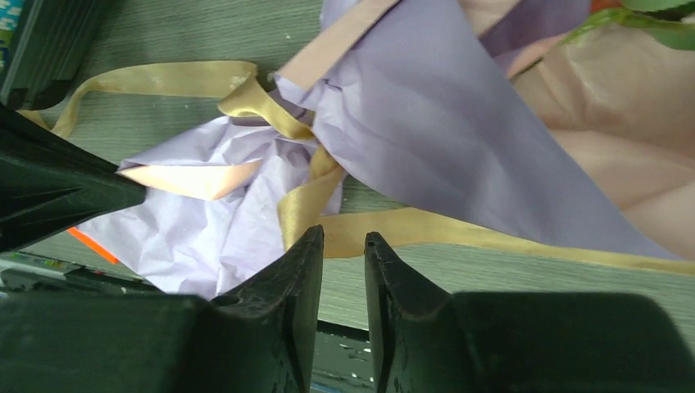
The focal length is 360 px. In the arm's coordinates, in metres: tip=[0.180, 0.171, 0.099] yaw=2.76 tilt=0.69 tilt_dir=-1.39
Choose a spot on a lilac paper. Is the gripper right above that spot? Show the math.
Lilac paper: at (428, 127)
Spot straight below the gripper: (400, 185)
Gap right in the image ≈ 0.032 m
Gap up in the image ≈ 0.047 m
Image right, in the arm's axes = (cos(yaw), sin(yaw)) = (cos(2.76), sin(2.76)) = (-0.928, 0.372)
Image up, in the arm's axes = (-sin(yaw), cos(yaw)) = (-0.372, -0.928)
Move = gap right × image right + gap up × image up = 0.032 × (-0.928, 0.372) + 0.047 × (-0.372, -0.928) = (-0.047, -0.032) m
Goal = tip + move = (0.180, 0.171) + (-0.047, -0.032) = (0.133, 0.139) m
Distance to move = √((-0.047)² + (-0.032)²) = 0.057 m
Lined up (within 0.02 m)? 0.057 ≥ 0.02, so no
